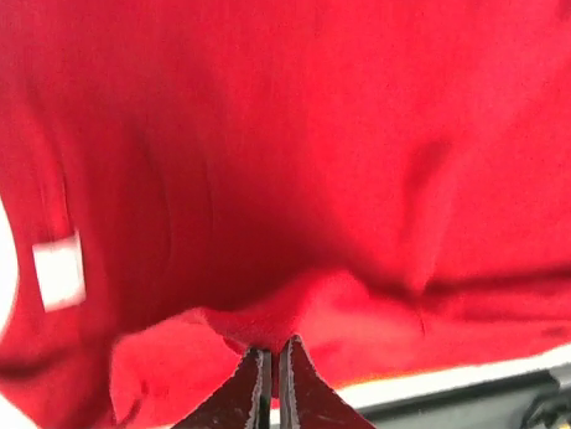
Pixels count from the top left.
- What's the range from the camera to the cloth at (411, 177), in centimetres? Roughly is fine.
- 26 centimetres
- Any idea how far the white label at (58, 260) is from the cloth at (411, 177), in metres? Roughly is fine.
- 0.18 metres
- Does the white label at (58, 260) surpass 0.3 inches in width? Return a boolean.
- true
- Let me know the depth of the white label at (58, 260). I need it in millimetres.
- 223 millimetres
